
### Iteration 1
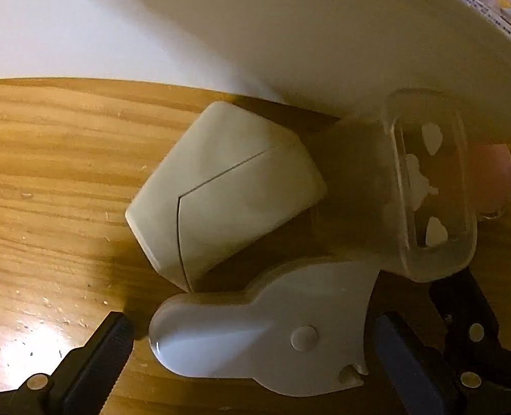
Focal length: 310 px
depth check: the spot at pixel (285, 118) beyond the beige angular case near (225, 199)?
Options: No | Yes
Yes
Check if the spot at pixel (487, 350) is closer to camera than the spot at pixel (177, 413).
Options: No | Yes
Yes

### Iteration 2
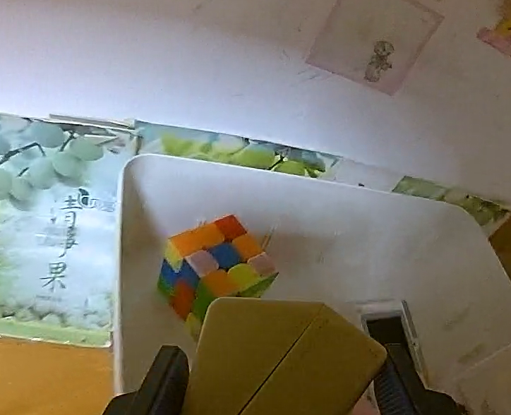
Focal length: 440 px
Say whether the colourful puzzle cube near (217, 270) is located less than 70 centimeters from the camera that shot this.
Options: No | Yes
Yes
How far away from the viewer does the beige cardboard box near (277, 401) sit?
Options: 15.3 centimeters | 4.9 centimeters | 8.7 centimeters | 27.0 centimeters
8.7 centimeters
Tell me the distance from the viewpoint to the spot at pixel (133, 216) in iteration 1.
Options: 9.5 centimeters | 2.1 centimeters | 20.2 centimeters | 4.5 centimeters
9.5 centimeters
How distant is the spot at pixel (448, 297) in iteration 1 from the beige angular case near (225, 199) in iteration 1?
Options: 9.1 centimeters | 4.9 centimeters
9.1 centimeters
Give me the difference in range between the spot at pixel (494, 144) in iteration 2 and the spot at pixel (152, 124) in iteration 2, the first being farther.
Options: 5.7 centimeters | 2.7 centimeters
5.7 centimeters
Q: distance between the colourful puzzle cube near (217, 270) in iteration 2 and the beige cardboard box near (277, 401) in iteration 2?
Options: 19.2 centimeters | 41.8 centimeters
19.2 centimeters
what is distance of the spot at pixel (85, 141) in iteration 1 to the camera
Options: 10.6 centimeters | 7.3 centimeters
10.6 centimeters
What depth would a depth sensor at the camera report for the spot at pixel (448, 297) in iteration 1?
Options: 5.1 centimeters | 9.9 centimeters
9.9 centimeters
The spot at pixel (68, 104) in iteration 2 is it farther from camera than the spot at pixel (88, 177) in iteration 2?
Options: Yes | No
No
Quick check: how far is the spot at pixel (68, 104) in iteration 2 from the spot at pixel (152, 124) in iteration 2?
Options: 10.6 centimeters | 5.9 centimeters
5.9 centimeters
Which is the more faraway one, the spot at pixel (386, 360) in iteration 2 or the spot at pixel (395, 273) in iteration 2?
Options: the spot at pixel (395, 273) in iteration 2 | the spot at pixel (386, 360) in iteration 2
the spot at pixel (395, 273) in iteration 2
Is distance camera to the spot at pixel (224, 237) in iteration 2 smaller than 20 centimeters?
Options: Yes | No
No
